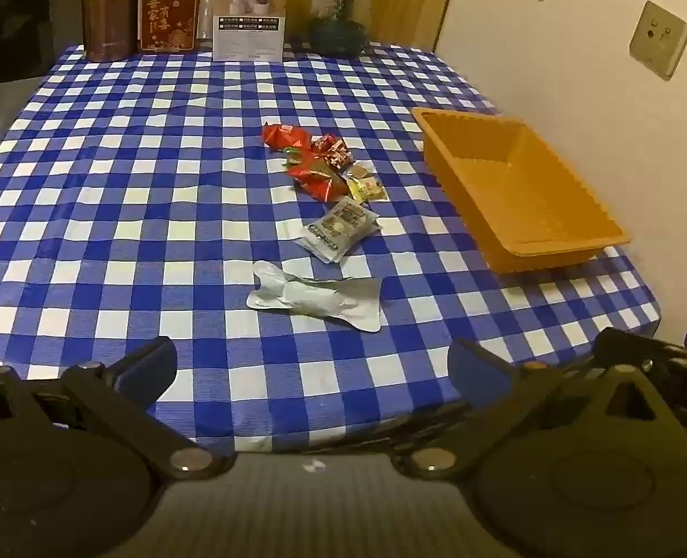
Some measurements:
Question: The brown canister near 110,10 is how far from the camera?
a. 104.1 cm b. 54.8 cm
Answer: b

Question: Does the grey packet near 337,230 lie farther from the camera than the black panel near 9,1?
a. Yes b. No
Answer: b

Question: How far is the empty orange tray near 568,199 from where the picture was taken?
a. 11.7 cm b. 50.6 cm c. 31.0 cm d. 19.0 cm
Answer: b

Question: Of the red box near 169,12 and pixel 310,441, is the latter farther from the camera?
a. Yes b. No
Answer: b

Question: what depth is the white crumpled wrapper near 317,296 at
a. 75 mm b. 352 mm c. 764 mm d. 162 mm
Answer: b

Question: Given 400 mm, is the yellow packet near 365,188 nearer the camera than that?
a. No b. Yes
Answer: a

